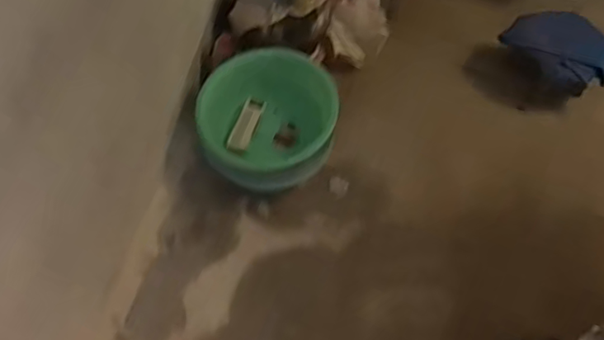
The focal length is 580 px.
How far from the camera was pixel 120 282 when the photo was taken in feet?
4.393

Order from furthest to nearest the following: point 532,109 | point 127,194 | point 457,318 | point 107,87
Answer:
1. point 532,109
2. point 457,318
3. point 127,194
4. point 107,87

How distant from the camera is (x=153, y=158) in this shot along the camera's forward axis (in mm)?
1339

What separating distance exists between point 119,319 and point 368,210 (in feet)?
2.261

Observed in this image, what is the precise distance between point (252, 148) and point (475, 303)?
65.4cm

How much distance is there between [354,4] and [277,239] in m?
0.772

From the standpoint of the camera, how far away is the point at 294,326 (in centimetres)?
138.5

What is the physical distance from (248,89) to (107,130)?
52.1cm

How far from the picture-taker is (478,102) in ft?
6.389

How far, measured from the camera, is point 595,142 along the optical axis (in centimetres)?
189.0

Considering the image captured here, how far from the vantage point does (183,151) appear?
154.6cm

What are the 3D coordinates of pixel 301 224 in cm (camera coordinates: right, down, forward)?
(-0.4, 13.9, 152.4)

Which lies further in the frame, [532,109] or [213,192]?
[532,109]

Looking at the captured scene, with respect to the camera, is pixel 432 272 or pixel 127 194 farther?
pixel 432 272

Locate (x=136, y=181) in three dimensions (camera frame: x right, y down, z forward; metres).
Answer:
(-0.376, 0.027, 1.286)

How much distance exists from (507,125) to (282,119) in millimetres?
792

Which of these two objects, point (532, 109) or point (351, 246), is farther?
point (532, 109)

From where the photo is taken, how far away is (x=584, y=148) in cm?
190.0

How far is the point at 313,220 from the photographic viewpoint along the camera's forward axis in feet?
5.047

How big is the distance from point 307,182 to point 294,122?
171 millimetres

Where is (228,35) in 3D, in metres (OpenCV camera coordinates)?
(-0.212, -0.384, 1.621)

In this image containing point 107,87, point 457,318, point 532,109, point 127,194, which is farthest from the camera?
point 532,109

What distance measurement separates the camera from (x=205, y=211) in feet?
4.908
